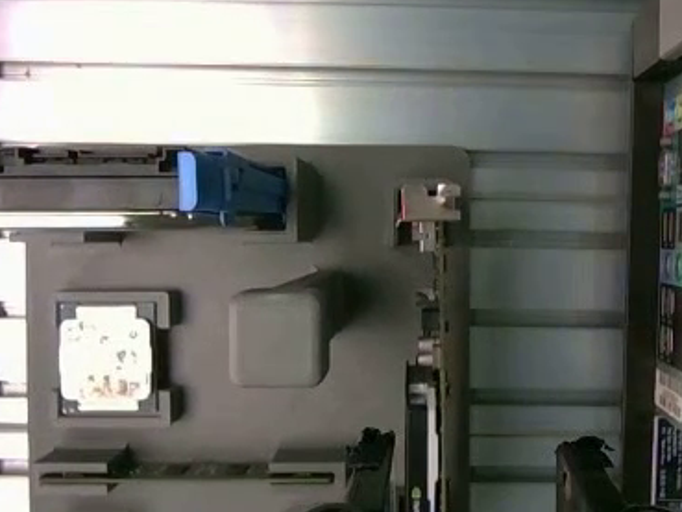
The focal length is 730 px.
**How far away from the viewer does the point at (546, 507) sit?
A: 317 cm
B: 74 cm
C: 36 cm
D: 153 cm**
C

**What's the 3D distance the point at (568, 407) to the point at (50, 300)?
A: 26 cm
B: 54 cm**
A

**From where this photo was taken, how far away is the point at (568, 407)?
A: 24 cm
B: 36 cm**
B

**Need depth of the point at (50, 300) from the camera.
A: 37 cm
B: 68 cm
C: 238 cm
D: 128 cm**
A

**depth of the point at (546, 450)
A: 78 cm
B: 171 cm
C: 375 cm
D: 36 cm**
D

